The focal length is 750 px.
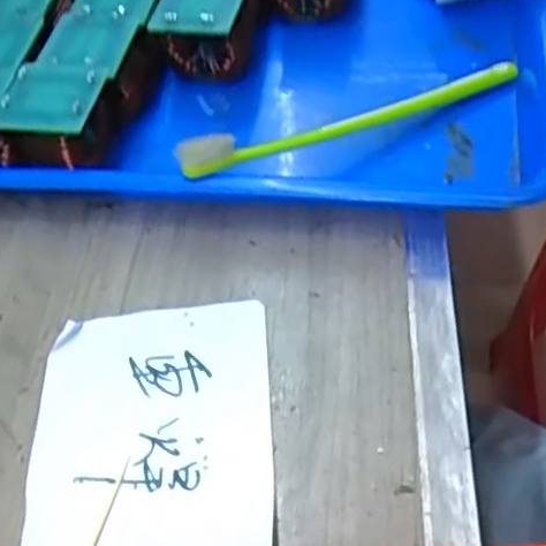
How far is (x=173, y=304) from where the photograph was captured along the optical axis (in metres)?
0.343

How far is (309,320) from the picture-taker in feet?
1.070

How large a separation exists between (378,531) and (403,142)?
20.1 cm

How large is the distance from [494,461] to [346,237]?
0.362 meters

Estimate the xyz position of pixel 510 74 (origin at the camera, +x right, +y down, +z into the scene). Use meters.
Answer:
(0.129, -0.108, 0.402)

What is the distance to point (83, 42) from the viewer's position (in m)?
0.398

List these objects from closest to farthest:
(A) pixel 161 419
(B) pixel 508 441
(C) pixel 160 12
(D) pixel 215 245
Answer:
1. (A) pixel 161 419
2. (D) pixel 215 245
3. (C) pixel 160 12
4. (B) pixel 508 441

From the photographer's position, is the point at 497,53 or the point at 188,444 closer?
the point at 188,444

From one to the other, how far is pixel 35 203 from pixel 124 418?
146mm

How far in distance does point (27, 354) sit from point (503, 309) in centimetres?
111.9

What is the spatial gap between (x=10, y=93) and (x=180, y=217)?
0.341 feet

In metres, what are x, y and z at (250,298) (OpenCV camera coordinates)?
(-0.010, 0.012, 0.337)

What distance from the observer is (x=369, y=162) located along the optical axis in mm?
377

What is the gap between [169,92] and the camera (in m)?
0.435

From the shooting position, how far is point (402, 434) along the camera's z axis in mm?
286

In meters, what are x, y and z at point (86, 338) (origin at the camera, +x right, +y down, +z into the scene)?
(-0.082, 0.029, 0.334)

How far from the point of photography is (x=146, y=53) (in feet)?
1.398

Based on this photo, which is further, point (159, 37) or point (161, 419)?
point (159, 37)

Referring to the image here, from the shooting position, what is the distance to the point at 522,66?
1.318 ft

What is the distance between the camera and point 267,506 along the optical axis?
0.275 metres

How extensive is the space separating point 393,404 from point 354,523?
50mm

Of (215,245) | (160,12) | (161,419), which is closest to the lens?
(161,419)
